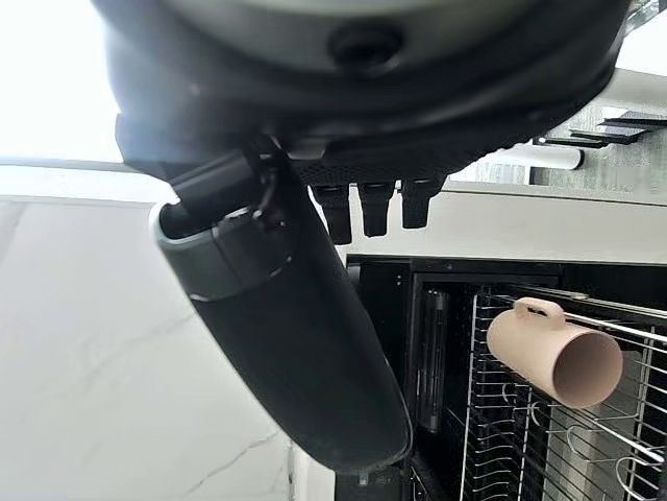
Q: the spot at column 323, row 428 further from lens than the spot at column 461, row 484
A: nope
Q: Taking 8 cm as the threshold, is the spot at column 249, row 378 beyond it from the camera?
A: nope
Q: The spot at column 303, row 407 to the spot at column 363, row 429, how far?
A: around 1.6 cm
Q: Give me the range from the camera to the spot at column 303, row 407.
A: around 6.3 cm
